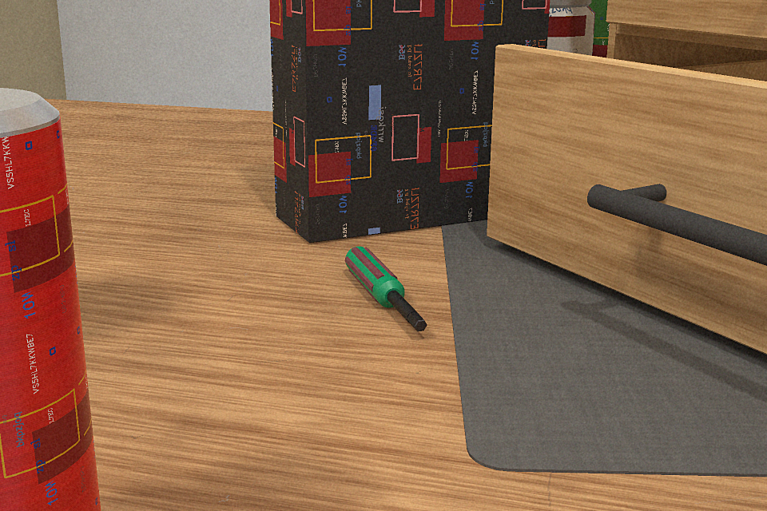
Please tell me the depth of the screwdriver at column 381, row 284 as seen from the camera. (Unit: cm) Use a full sentence.
Answer: The screwdriver at column 381, row 284 has a depth from the camera of 44.9 cm.
What depth does the camera see the spot at pixel column 642, row 90 at in cm? Use a full sentence.
Answer: Measured from the camera, the spot at pixel column 642, row 90 is 42.2 cm away.
30 cm: is the spot at pixel column 228, row 401 farther than that from the camera? Answer yes or no.
Answer: yes
Am I right that the spot at pixel column 83, row 223 is closer to the camera than the spot at pixel column 46, row 89, or not? Answer yes or no.
Answer: yes
